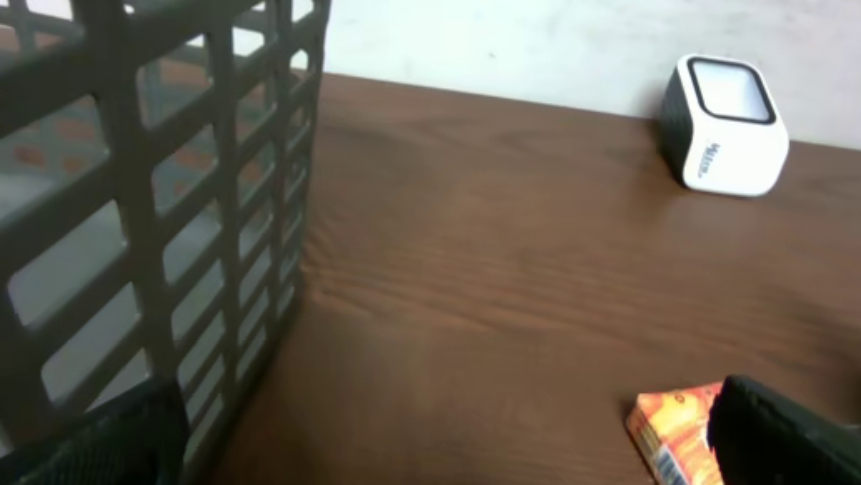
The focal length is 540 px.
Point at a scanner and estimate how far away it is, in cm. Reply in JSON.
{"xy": [725, 127], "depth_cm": 46.3}
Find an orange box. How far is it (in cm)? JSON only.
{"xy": [685, 440], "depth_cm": 24.6}
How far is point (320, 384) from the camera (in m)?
0.280
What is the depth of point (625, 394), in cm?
29.7
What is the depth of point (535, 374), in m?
0.302
